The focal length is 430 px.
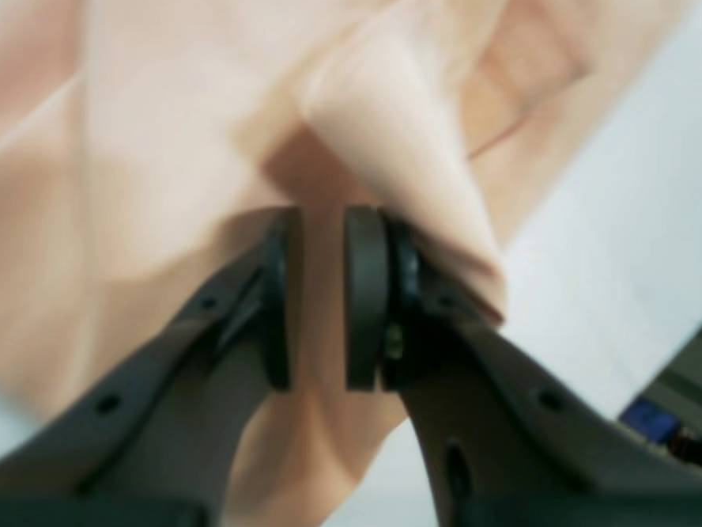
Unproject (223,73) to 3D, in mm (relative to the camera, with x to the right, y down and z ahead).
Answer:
(-38, -56, 126)

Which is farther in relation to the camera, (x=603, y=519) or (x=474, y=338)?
(x=474, y=338)

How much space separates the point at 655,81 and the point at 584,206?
1.92 inches

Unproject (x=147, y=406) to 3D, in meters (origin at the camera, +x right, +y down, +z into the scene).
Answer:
(-0.029, 0.020, 0.059)

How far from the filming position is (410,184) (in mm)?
113

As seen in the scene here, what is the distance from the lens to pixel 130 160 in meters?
0.127

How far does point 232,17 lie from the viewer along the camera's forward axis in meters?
0.125

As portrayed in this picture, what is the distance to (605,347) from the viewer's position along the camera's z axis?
0.561ft

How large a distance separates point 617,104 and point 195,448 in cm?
16.8

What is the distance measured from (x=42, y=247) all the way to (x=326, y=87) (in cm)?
10.0

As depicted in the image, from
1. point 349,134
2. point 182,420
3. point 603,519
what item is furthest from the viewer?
point 349,134

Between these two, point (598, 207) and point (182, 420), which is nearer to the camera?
point (182, 420)

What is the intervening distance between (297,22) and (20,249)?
0.361ft

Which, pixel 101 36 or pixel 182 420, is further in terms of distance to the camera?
pixel 101 36

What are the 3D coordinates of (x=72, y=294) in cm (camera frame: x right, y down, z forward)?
(-8.7, 1.0, 13.0)

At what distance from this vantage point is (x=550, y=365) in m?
0.168

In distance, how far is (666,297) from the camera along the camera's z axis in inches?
6.67

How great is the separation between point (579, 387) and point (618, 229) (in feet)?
0.206

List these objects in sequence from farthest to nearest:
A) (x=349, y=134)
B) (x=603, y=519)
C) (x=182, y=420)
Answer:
1. (x=349, y=134)
2. (x=182, y=420)
3. (x=603, y=519)

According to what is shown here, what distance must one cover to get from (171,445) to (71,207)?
0.097m

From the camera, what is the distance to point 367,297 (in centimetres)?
9.0

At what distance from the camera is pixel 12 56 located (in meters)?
0.126

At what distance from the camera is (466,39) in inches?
5.19
